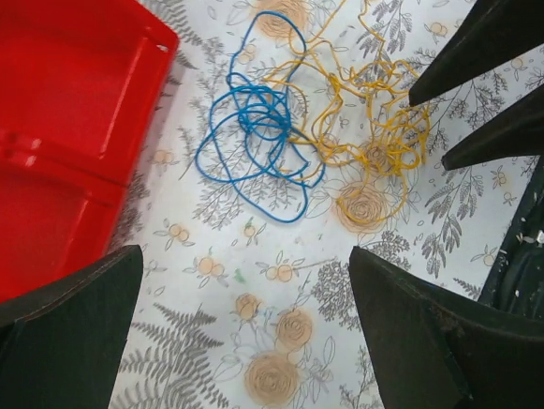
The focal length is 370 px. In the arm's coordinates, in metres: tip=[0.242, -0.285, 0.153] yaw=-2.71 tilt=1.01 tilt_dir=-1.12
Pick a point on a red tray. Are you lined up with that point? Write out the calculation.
Red tray: at (64, 63)
Where the gripper would land if lowered straight down: (252, 259)
Gap right in the image ~ -0.157 m
Gap up in the image ~ 0.161 m
Image right, in the arm's axes = (cos(yaw), sin(yaw)) = (cos(-2.71), sin(-2.71)) = (-0.908, -0.418)
Image up, in the arm's axes = (-sin(yaw), cos(yaw)) = (0.418, -0.908)
Move = gap right * image right + gap up * image up = -0.157 * (-0.908, -0.418) + 0.161 * (0.418, -0.908) = (0.210, -0.081) m
Target = tip + move = (0.242, -0.285) + (0.210, -0.081) = (0.452, -0.366) m
Length of the move = sqrt(0.210**2 + (-0.081)**2) = 0.225 m
Lined up (within 0.02 m)? 0.225 >= 0.02, so no
